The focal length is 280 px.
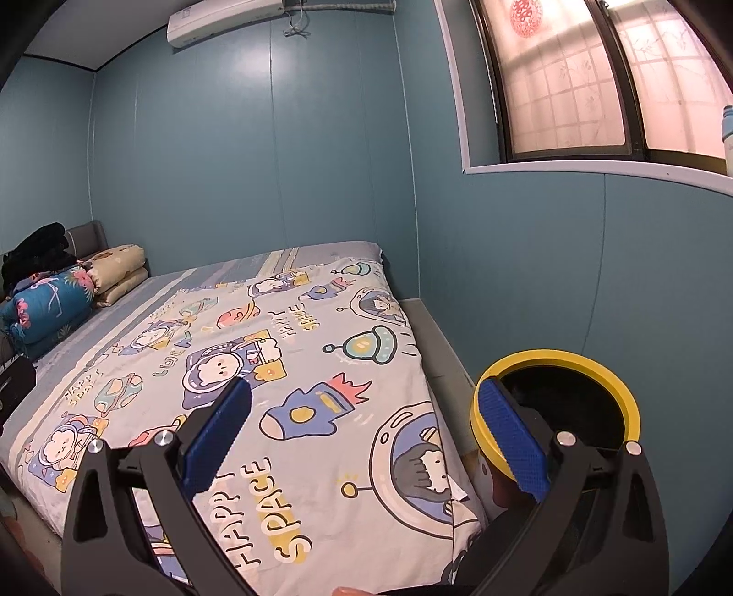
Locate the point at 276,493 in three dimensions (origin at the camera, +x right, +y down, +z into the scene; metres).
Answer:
(-0.119, 0.261, 0.297)

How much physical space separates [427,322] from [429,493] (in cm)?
143.0

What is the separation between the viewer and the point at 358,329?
2.317 feet

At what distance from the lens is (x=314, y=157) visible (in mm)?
1618

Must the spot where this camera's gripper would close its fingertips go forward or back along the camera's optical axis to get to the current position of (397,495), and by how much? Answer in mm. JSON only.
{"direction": "forward", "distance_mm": 157}

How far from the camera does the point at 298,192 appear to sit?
1.697m

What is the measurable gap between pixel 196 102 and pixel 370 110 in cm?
125.9

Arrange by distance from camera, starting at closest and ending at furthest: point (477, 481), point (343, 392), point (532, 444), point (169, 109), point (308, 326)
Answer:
point (532, 444) → point (477, 481) → point (343, 392) → point (308, 326) → point (169, 109)

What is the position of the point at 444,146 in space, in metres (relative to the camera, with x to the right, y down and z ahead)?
(0.350, -0.680, 1.093)

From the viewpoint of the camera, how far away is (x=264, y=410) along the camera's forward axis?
46.7 cm

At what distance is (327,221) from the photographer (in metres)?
1.782

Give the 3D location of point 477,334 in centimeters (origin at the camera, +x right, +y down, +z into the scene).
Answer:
(44.6, 14.5, 106.2)

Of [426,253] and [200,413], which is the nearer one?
[200,413]

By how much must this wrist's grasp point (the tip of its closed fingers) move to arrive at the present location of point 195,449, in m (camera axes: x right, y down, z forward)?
(-0.055, 0.011, -0.062)

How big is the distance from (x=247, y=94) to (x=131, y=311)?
4.996 feet

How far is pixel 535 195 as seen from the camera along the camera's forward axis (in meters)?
0.568

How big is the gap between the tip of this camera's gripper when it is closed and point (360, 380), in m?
0.413

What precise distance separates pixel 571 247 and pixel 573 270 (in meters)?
0.049

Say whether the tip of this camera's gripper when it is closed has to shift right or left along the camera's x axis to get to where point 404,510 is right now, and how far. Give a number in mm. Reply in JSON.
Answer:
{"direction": "right", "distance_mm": 45}

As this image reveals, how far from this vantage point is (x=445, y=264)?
1373 mm

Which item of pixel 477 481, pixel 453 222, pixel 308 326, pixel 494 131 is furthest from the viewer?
pixel 453 222

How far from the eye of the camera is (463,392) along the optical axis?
3.565 ft

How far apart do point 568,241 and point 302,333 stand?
0.677 m

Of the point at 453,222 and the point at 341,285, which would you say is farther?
the point at 453,222

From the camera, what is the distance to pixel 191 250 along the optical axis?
176.0 cm

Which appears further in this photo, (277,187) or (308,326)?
(277,187)

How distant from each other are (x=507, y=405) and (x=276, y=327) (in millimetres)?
736
